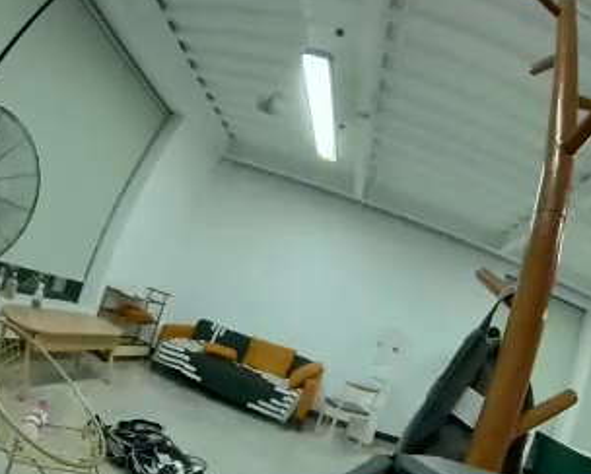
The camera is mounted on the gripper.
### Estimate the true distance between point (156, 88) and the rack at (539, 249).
That's roughly 4314 mm.

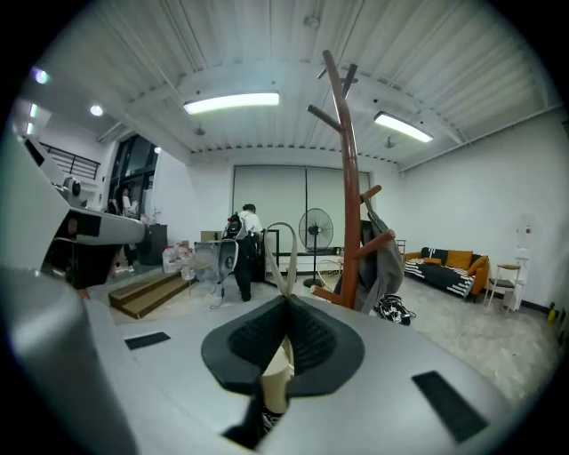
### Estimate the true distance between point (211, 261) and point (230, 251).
That's roughly 1254 mm.

